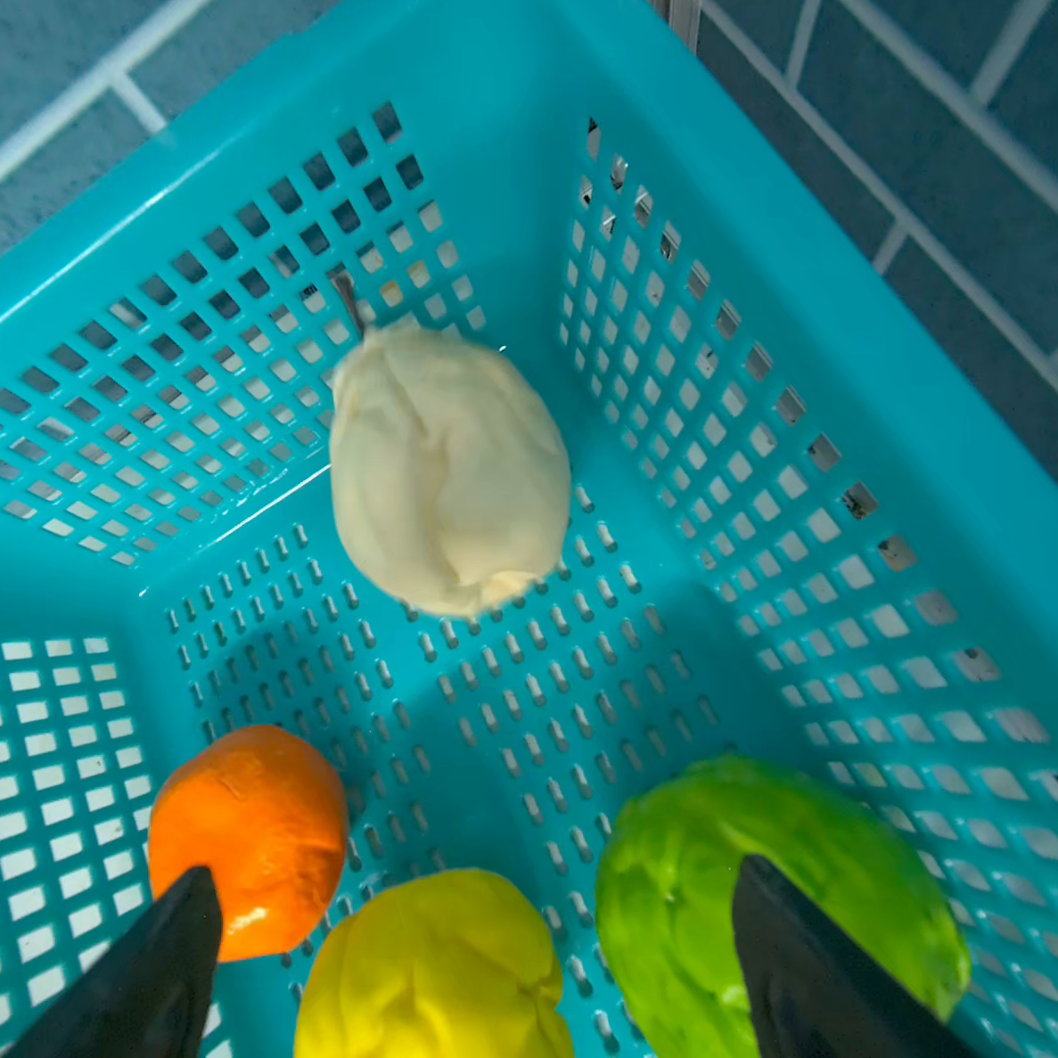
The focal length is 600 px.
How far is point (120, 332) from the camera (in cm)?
16.6
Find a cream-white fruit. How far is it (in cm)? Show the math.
Location: (445, 471)
Edge pixels: (332, 469), (570, 469)
Span in the image = 570 - 332 = 238 px
Actual span ≈ 6.8 cm
Depth = focal length · actual span / span in the image = 600 · 6.8 / 238 = 17.1 cm
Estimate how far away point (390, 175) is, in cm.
16.1
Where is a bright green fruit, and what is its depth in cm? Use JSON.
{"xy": [672, 878], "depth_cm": 13.1}
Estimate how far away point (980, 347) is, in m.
0.200
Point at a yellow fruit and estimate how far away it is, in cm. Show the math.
Location: (431, 961)
Edge pixels: (315, 963), (560, 963)
Span in the image = 560 - 315 = 245 px
Actual span ≈ 6.1 cm
Depth = focal length · actual span / span in the image = 600 · 6.1 / 245 = 14.9 cm
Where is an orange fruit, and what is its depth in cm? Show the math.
Location: (255, 832)
Edge pixels: (179, 770), (326, 909)
Span in the image = √((326 - 179)² + (909 - 770)²) = 202 px
Actual span ≈ 5.9 cm
Depth = focal length · actual span / span in the image = 600 · 5.9 / 202 = 17.5 cm
